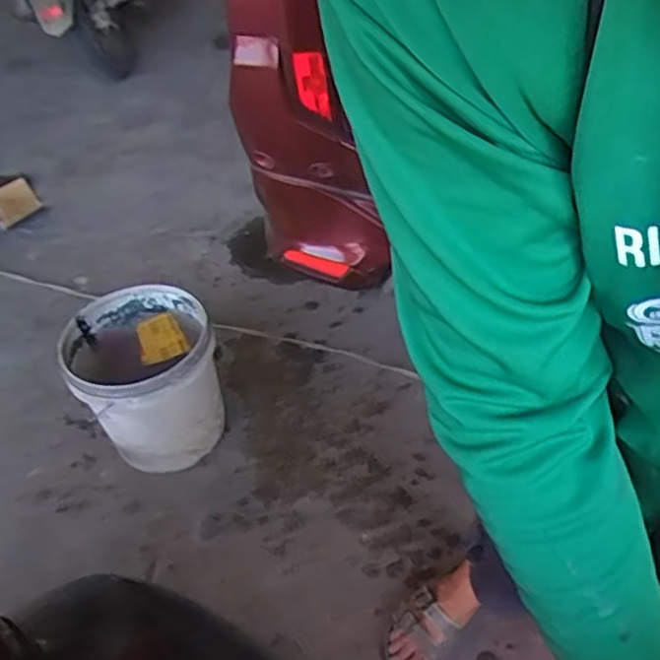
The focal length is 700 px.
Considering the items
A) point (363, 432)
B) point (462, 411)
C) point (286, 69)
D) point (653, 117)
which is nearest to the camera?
point (653, 117)

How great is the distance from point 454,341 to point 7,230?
2156 millimetres

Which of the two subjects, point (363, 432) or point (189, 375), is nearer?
point (189, 375)

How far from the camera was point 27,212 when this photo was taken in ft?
7.519

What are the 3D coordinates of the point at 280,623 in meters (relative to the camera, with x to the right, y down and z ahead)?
(-0.089, 0.524, 1.252)

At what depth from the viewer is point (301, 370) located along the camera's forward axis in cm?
170.5

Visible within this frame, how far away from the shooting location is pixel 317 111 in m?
1.072

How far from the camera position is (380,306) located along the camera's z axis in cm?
177.2

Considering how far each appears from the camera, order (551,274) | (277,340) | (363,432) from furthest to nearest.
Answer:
1. (277,340)
2. (363,432)
3. (551,274)

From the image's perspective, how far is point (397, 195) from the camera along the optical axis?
0.287m

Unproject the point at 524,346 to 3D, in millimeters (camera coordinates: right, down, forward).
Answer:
(87, 7, 312)

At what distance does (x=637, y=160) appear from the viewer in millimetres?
231

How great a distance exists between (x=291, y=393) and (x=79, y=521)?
1.750 ft

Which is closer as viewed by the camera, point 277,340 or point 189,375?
point 189,375

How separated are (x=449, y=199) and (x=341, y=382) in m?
1.387

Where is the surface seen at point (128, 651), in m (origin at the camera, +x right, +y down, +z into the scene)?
(-0.199, 0.318, 0.692)

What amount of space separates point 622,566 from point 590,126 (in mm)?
245

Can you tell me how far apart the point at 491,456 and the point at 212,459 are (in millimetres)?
1247

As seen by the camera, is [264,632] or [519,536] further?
[264,632]

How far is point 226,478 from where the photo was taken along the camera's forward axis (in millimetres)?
1512

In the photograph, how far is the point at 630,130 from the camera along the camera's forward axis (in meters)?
0.224

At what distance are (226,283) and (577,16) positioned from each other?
5.761 feet

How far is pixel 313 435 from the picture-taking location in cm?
155.8
